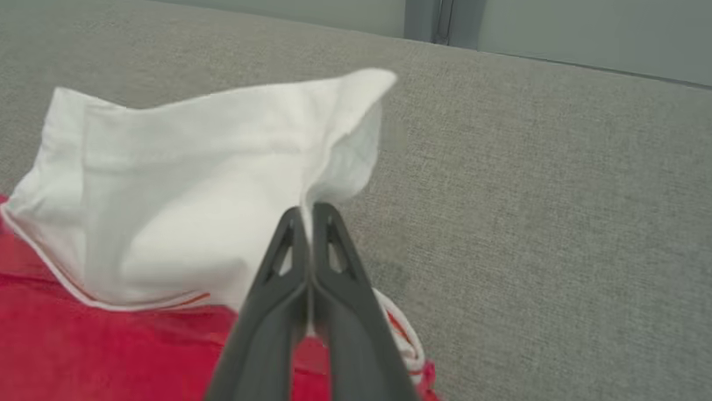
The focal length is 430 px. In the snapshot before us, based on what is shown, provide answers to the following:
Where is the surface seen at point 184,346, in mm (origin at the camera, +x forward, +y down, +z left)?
(188, 66, 77)

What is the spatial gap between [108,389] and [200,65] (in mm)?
204

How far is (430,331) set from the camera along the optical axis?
0.186 m

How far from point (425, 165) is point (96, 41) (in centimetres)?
27.0

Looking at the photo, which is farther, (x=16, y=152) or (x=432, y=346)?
(x=16, y=152)

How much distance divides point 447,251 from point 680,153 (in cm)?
12.8

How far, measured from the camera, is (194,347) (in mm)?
188

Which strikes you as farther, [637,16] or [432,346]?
[637,16]

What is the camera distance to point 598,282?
0.639 feet

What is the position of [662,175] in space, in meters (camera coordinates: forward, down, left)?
(0.221, -0.012, -0.144)

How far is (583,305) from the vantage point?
0.190m

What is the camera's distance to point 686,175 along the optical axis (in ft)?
0.724

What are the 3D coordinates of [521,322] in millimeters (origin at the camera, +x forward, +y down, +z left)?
(187, 50, -67)

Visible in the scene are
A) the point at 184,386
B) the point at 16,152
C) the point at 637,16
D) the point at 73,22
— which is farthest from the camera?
the point at 637,16

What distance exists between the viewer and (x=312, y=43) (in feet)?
0.951

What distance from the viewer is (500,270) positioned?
19.8cm

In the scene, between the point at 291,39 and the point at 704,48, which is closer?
the point at 291,39

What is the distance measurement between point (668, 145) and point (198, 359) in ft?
0.815

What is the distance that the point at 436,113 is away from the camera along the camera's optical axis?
9.67 inches

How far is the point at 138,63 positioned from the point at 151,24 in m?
0.051

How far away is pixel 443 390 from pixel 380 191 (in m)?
0.092

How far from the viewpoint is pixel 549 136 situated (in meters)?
0.235

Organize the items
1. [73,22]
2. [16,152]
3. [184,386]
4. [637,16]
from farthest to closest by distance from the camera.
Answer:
[637,16] → [73,22] → [16,152] → [184,386]
